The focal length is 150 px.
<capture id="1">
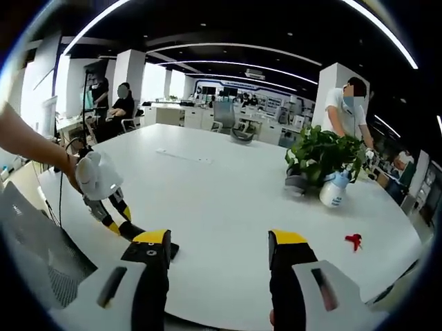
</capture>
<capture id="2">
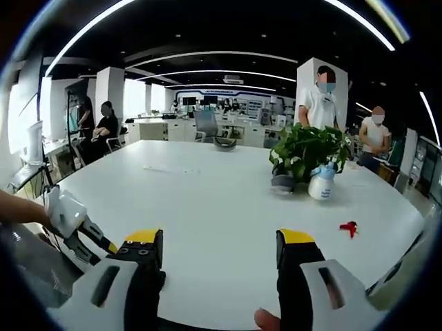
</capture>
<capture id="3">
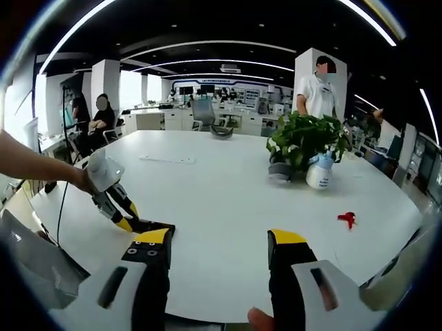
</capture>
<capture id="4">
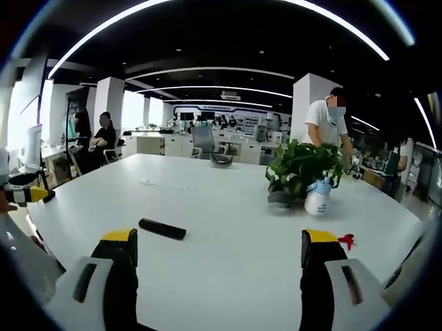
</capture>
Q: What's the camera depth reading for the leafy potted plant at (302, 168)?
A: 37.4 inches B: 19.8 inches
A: B: 19.8 inches
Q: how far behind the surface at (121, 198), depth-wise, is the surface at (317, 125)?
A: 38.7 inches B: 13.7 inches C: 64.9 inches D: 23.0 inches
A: D: 23.0 inches
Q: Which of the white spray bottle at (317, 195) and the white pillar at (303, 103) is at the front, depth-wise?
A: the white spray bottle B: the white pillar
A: A: the white spray bottle
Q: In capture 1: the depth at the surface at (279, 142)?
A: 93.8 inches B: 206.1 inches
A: A: 93.8 inches
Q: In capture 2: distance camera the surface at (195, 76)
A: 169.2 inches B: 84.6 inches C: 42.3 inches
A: A: 169.2 inches
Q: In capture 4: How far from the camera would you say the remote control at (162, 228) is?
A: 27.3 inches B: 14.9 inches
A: B: 14.9 inches
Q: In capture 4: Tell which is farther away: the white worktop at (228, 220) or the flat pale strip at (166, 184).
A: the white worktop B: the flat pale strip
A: B: the flat pale strip
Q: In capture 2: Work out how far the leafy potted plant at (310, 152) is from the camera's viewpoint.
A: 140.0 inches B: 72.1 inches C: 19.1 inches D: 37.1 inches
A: C: 19.1 inches
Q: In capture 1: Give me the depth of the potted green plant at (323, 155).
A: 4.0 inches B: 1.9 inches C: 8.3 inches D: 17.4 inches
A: D: 17.4 inches
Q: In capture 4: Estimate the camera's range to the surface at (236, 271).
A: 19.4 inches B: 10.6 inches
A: B: 10.6 inches
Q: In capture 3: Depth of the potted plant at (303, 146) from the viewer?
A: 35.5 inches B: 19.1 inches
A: B: 19.1 inches
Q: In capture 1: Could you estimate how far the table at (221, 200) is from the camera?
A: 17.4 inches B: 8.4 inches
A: A: 17.4 inches
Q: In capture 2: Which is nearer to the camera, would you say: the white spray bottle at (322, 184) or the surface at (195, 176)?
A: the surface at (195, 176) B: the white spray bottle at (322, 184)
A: B: the white spray bottle at (322, 184)
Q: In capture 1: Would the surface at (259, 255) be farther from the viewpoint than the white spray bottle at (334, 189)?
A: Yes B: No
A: B: No
